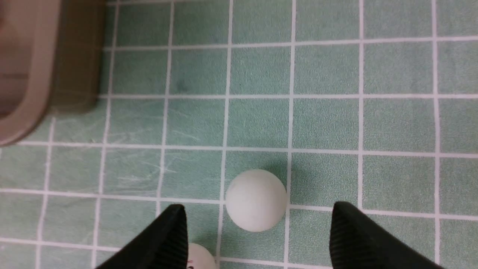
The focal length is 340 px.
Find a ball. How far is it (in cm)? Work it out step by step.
Position in the image: (256, 194)
Edge pixels: (242, 228), (270, 172)
Apparent size = √((270 - 242)² + (228 - 172)²) = 63 px
Real size ≈ 3.9 cm
Distance from the camera = focal length × real size / apparent size = 340 × 3.9 / 63 = 21.0 cm
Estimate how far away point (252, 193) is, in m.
0.21
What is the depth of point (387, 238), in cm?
8.9
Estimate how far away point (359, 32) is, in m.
0.24
